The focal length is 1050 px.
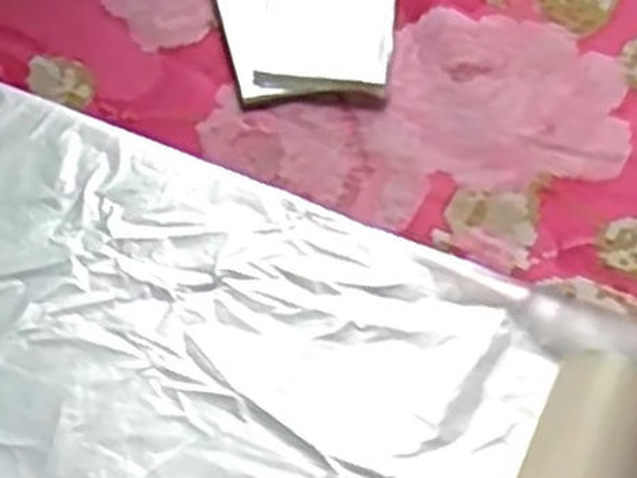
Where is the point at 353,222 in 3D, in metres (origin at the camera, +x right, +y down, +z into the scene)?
(0.015, -0.007, 0.453)

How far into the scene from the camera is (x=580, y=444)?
1.195ft

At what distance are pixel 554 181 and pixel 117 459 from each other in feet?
0.722

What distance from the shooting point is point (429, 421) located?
404mm

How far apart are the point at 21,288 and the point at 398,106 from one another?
0.190 metres

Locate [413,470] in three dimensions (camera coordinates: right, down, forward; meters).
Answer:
(0.034, 0.084, 0.391)

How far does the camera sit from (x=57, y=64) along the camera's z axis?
0.498m

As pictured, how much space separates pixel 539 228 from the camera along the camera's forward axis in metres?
0.453

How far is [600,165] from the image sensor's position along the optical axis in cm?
47.3

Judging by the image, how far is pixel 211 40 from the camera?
0.514 meters

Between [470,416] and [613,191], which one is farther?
[613,191]

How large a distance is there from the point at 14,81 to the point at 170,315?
6.13 inches

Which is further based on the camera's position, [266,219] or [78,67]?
[78,67]

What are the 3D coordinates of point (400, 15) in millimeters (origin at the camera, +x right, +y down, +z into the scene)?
(41, -111, 521)

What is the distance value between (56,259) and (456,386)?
0.172 m

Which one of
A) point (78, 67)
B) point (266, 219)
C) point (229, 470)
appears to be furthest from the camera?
point (78, 67)

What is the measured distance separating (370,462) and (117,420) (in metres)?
0.096

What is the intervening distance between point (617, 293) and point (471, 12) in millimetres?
167

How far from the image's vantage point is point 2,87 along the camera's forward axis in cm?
48.9

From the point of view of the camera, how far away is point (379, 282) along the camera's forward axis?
43.4 cm

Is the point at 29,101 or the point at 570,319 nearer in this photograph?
the point at 570,319

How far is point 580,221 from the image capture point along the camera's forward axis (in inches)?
17.89

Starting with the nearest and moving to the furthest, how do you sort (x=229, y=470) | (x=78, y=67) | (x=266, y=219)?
(x=229, y=470)
(x=266, y=219)
(x=78, y=67)
